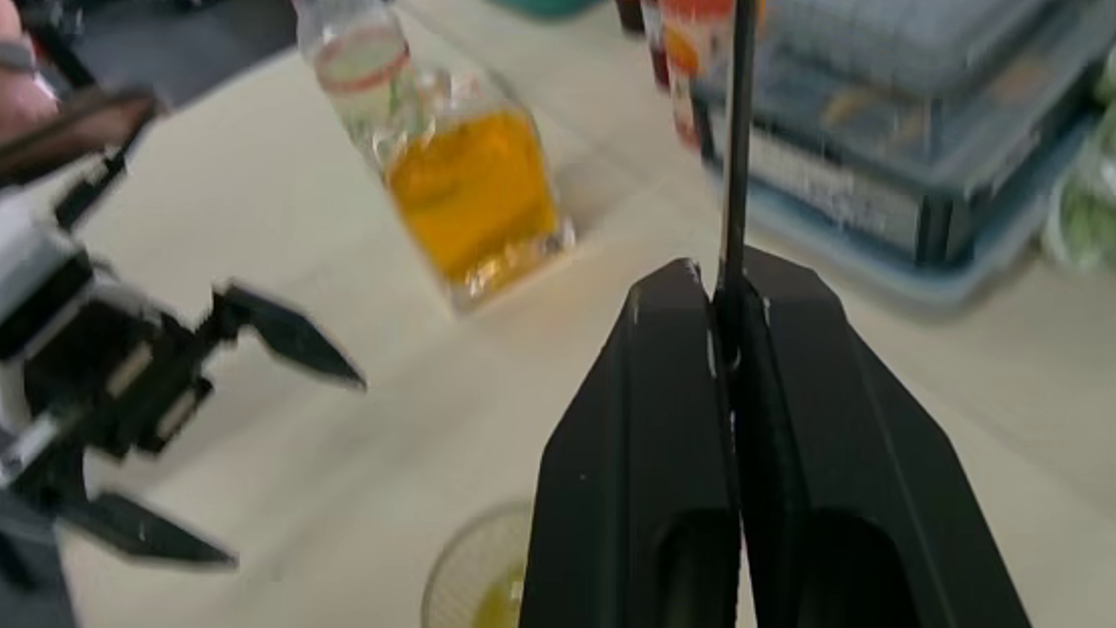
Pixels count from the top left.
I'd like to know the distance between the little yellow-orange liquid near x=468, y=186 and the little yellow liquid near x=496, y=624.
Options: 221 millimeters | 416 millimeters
221 millimeters
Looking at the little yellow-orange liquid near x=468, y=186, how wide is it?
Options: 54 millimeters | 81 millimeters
81 millimeters
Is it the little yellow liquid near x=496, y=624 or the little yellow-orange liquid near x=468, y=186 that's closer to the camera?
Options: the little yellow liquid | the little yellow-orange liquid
the little yellow liquid
